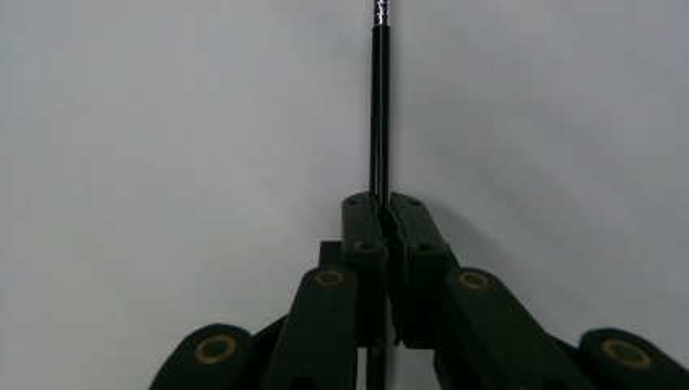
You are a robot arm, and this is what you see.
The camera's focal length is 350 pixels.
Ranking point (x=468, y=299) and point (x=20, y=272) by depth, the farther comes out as point (x=20, y=272).
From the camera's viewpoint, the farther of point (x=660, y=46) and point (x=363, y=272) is point (x=660, y=46).
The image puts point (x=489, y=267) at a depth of 0.106 m.
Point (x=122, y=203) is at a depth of 0.120 m.
